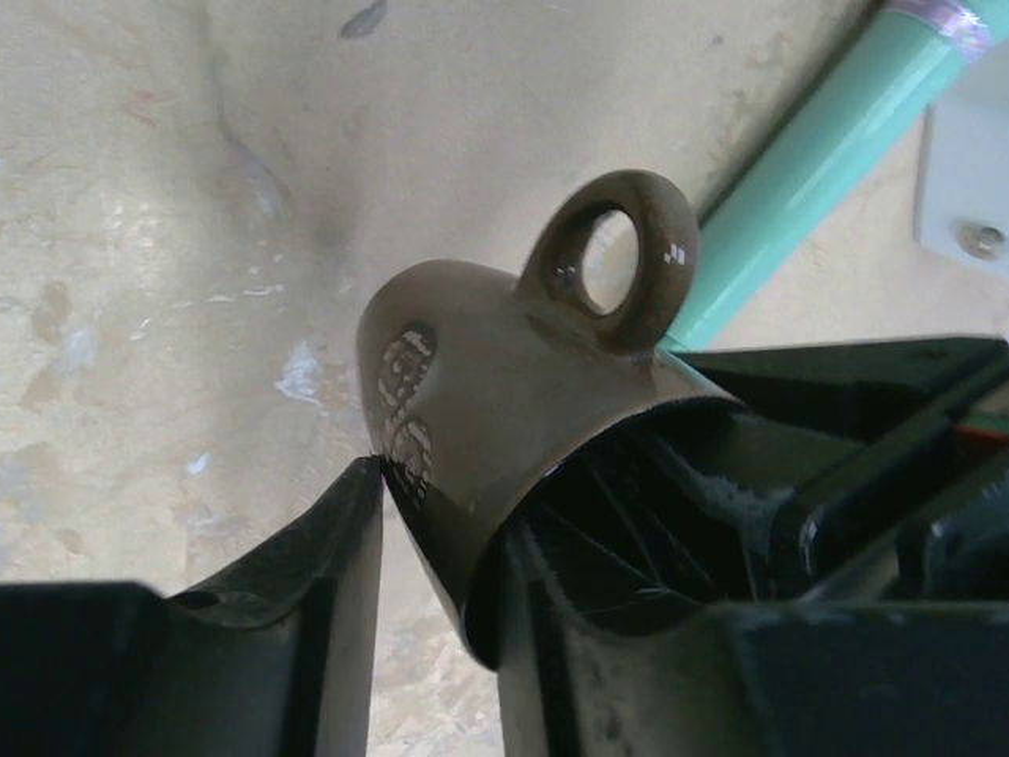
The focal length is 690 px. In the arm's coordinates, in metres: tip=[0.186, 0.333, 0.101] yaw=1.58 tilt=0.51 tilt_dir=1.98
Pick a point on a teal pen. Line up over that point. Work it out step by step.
Teal pen: pixel (930, 35)
Spot straight below the gripper: (293, 314)
Error right in the picture ~ 0.212 m
Error up in the picture ~ 0.072 m
Picture right, in the arm's axes = (cos(yaw), sin(yaw)) = (cos(1.58), sin(1.58)) = (-0.009, 1.000)
Picture up, in the arm's axes = (-sin(yaw), cos(yaw)) = (-1.000, -0.009)
Move = error right * picture right + error up * picture up = 0.212 * (-0.009, 1.000) + 0.072 * (-1.000, -0.009) = (-0.074, 0.211) m
New position = tip + move = (0.186, 0.333) + (-0.074, 0.211) = (0.112, 0.544) m
Length of the move = sqrt((-0.074)**2 + 0.211**2) = 0.224 m
Lined up before moving (within 0.02 m)? 0.224 >= 0.02, so no
